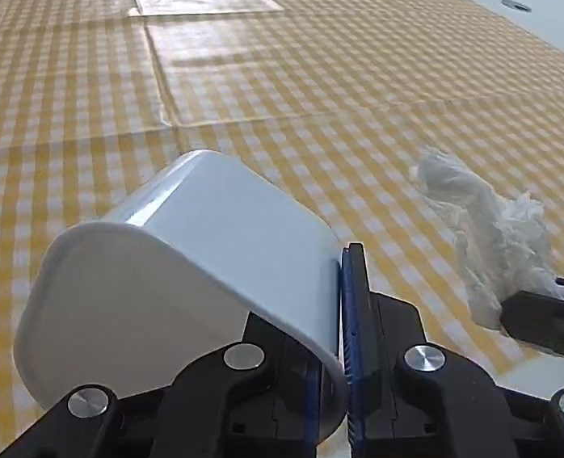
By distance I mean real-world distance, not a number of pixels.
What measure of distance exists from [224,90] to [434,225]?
222 mm

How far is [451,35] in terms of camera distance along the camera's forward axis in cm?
61.2

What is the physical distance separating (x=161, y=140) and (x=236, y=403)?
0.977ft

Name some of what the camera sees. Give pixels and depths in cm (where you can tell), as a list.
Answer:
- yellow checked cloth [82,92]: 39.5 cm
- white plastic cup [171,270]
- tissue [486,230]: 17.1 cm

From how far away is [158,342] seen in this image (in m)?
0.103

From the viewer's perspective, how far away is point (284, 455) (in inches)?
2.86

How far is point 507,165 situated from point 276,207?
0.310 metres

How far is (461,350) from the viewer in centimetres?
23.4

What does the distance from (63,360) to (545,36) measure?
822 millimetres

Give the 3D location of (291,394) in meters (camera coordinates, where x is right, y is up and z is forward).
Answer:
(0.001, -0.027, 0.079)

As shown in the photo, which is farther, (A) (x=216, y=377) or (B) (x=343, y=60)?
(B) (x=343, y=60)

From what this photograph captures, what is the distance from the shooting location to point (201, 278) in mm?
90

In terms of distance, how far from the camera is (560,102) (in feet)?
1.581

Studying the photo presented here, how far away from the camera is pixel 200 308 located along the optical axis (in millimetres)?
97

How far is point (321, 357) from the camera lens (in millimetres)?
85

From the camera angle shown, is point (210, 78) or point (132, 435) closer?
point (132, 435)

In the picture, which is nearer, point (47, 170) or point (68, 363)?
point (68, 363)

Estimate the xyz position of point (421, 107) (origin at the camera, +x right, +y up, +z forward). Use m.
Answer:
(0.127, 0.110, 0.430)
